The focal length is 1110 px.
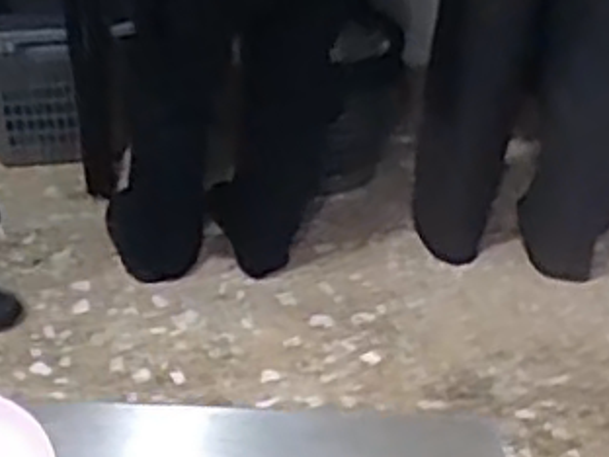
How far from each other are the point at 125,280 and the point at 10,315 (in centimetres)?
22.1

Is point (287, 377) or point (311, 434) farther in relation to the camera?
point (287, 377)

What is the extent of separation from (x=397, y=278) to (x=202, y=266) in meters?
0.371

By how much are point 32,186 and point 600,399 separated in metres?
1.183

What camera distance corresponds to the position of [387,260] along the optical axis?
2.133 meters

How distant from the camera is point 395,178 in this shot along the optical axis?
7.423 feet

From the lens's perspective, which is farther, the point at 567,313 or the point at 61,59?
the point at 61,59

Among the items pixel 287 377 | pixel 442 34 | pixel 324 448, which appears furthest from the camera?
pixel 442 34

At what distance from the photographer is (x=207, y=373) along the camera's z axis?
6.033 ft

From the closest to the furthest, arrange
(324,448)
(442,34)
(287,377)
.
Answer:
(324,448) < (287,377) < (442,34)

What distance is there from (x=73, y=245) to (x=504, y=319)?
2.699ft

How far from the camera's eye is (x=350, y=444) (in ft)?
2.378

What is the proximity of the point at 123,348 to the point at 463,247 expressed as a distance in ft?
2.399

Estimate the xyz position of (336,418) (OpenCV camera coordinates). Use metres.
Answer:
(0.022, 0.128, 0.743)

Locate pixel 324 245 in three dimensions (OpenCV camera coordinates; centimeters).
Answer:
(3.9, 3.3, 213.9)

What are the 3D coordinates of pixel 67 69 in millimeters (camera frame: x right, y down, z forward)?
(-473, -316, 2216)

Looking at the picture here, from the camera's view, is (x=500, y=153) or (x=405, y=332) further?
(x=500, y=153)

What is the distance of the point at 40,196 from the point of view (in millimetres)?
2233

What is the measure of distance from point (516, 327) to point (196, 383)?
57.9 cm

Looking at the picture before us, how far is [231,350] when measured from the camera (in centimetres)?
188.8

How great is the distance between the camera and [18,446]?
69.1cm

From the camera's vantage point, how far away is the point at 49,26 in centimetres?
215.1

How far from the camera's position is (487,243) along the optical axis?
86.72 inches
